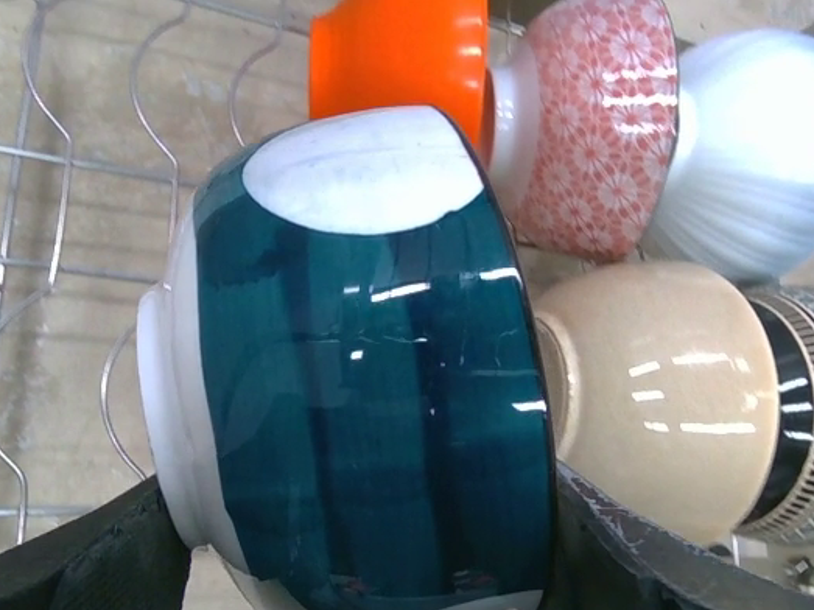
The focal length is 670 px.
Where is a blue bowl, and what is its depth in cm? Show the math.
Position in the image: (340, 354)
Edges: (148, 427), (536, 349)
Size in the image = sqrt((536 - 148)^2 + (427 - 349)^2) = 396 px
True size ≈ 6.1 cm
Depth = focal length * true size / size in the image = 670 * 6.1 / 396 = 10.3 cm
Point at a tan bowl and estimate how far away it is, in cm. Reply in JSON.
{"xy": [660, 374], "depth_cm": 21.8}
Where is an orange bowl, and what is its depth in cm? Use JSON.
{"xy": [399, 42], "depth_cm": 21.8}
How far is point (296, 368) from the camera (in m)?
0.095
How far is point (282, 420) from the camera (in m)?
0.095
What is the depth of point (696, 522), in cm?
22.2
